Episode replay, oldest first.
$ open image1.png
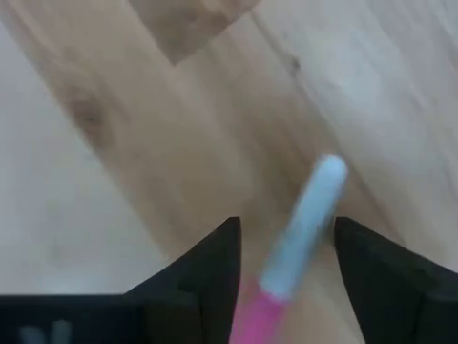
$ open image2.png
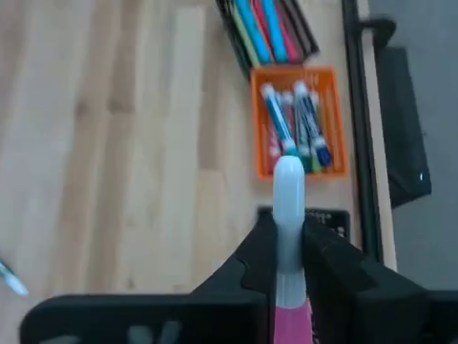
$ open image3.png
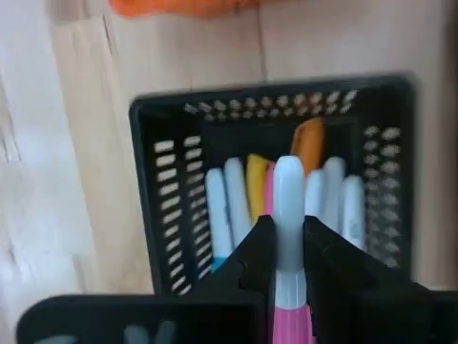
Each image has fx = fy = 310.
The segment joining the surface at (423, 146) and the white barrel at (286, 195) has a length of 9.8 cm.
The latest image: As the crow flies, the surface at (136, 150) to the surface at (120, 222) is 9.3 cm.
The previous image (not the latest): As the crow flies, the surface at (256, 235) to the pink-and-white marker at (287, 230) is 1.6 cm.
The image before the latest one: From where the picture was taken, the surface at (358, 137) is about 42.5 cm away.
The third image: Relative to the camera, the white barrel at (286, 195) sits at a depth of 9.9 cm.
